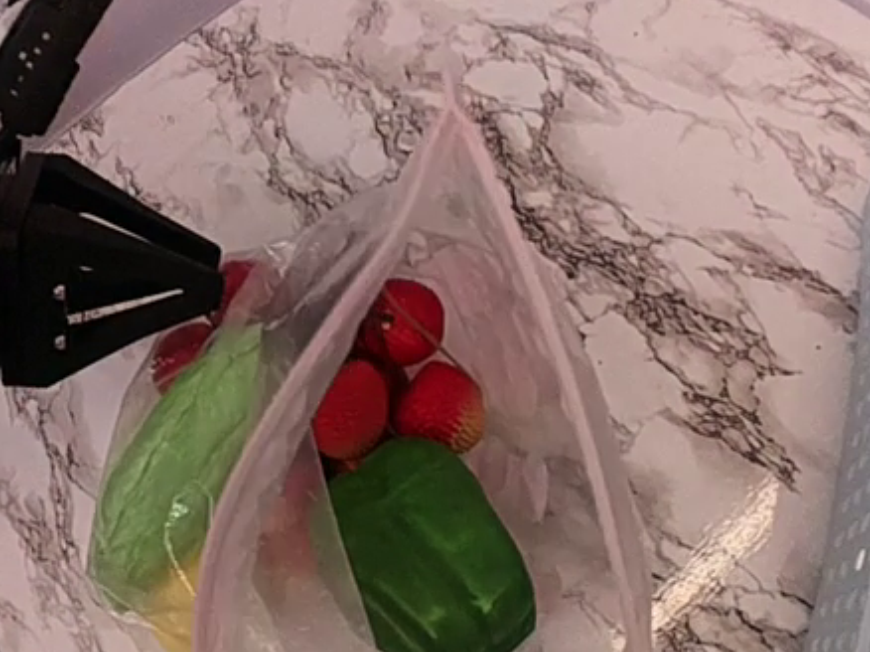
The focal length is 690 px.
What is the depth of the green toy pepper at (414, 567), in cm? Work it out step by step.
True size ≈ 5.6 cm
Edge pixels: (359, 586), (510, 536)
Size in pixels = √((510 - 359)² + (586 - 536)²) = 159 px
Distance from the camera = focal length × true size / size in pixels = 690 × 5.6 / 159 = 24.3 cm
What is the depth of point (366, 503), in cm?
24.2
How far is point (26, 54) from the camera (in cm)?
16.7
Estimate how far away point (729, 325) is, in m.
0.31
